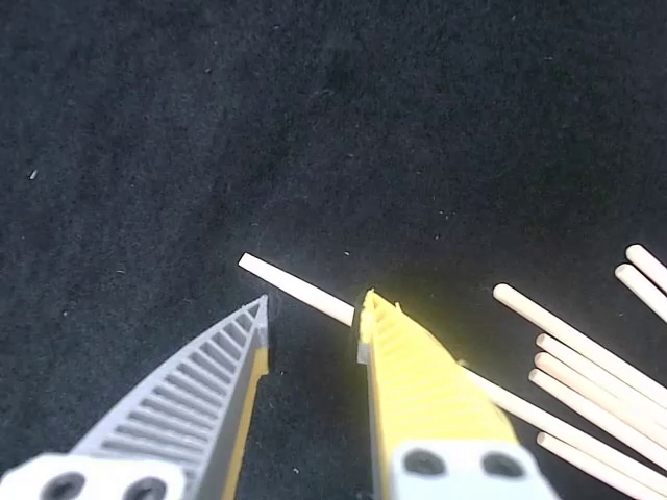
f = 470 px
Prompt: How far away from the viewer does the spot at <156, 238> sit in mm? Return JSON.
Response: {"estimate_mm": 148}

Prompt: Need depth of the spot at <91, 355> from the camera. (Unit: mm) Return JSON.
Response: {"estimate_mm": 148}

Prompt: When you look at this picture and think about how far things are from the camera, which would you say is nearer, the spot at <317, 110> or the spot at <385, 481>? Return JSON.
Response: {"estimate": "spot at <385, 481>"}

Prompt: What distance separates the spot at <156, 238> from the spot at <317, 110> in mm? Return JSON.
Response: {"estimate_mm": 65}

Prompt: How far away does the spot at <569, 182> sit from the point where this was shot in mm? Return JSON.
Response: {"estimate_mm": 154}

